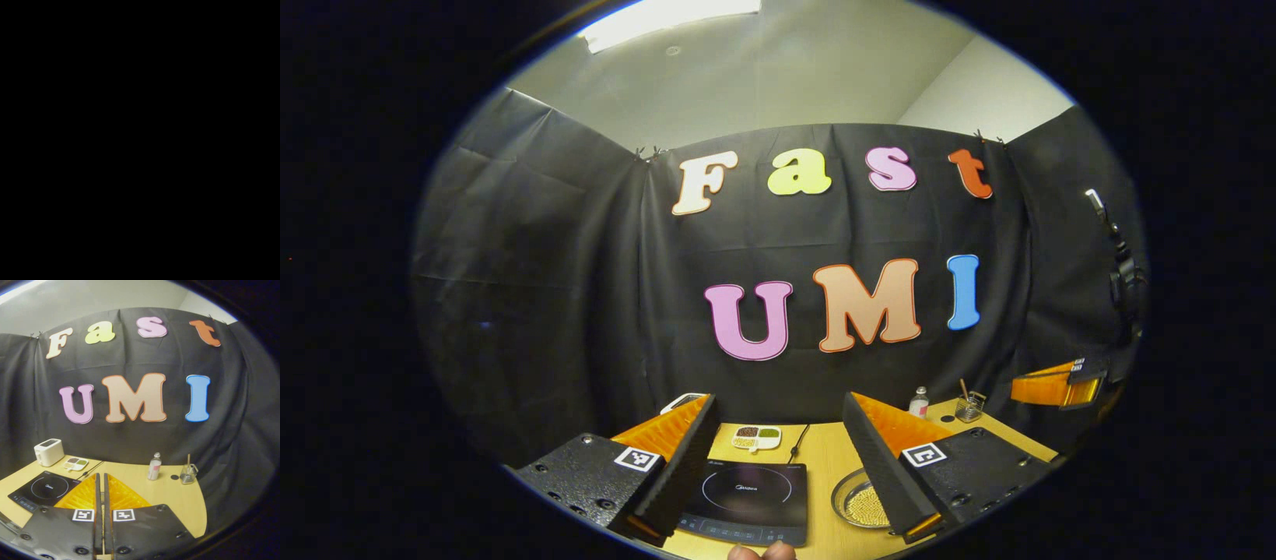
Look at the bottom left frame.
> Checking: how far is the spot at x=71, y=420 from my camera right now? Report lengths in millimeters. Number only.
755
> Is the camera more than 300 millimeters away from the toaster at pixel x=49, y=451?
Yes.
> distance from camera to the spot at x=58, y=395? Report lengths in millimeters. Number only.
743
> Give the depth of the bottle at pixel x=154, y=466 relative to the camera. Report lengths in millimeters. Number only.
631
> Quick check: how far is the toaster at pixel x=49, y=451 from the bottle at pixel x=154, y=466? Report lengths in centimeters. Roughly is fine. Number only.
66
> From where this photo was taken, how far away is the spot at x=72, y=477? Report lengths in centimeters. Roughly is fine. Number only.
57
